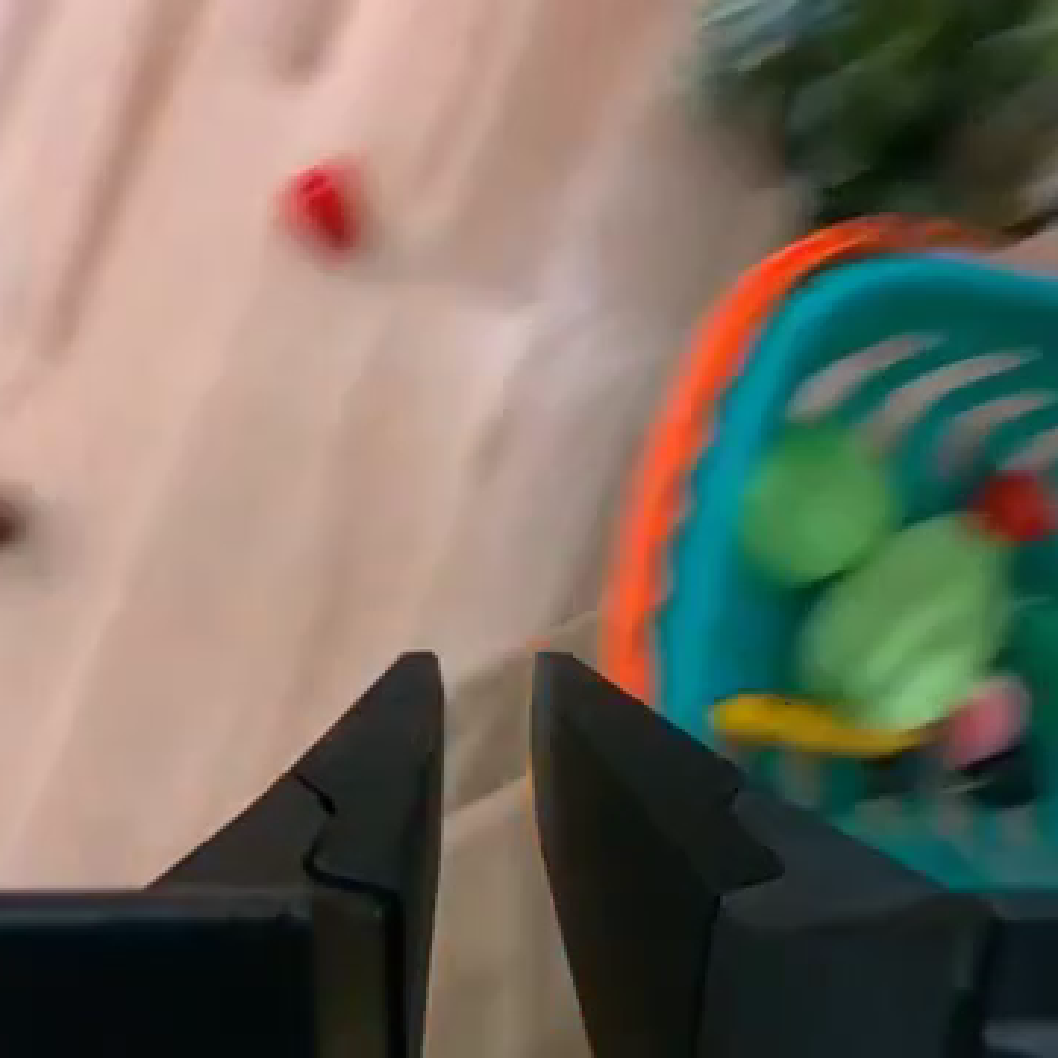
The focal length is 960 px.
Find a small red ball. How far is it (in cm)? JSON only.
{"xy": [1012, 509], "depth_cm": 30.8}
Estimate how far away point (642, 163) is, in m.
0.321
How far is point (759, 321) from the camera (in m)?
0.235
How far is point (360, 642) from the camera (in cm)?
31.3
